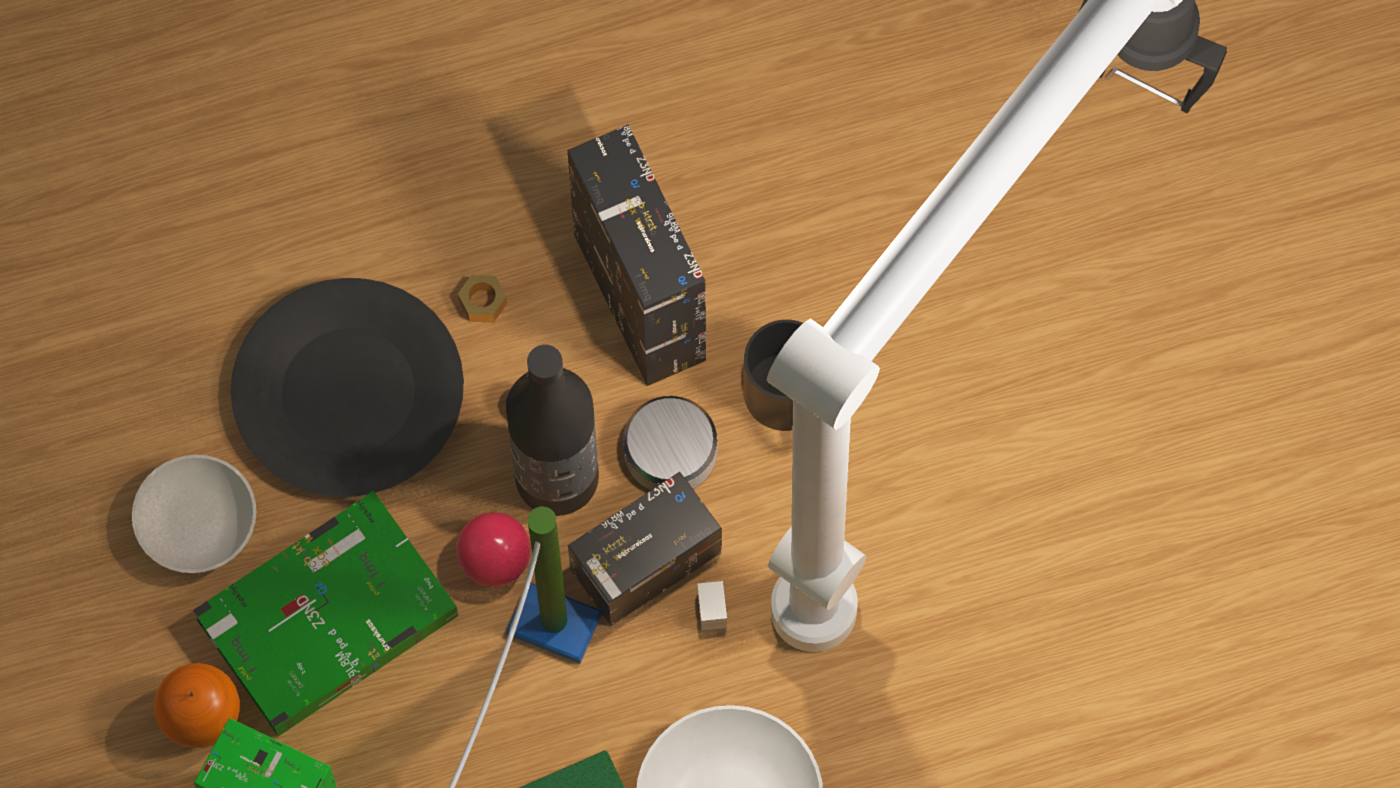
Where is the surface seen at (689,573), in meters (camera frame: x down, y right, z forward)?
(0.161, -0.009, 4.006)

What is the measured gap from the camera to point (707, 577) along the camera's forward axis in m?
4.008

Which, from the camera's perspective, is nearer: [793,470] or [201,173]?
[793,470]

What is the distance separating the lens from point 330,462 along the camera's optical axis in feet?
13.245

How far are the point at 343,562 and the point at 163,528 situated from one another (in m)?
0.172

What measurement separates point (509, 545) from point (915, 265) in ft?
2.233

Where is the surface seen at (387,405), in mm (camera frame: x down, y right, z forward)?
(10, -284, 4060)

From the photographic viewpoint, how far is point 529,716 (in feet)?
13.007

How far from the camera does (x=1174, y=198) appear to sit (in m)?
4.130

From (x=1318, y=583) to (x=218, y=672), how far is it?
983 millimetres

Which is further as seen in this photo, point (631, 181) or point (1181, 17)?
point (631, 181)

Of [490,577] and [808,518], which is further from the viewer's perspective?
[490,577]

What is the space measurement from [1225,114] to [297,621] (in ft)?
3.227

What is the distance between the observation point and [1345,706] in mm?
3965

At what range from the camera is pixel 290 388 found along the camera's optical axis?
4.066 meters

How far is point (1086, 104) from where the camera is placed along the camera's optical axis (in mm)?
4162

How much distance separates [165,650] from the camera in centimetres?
398.7
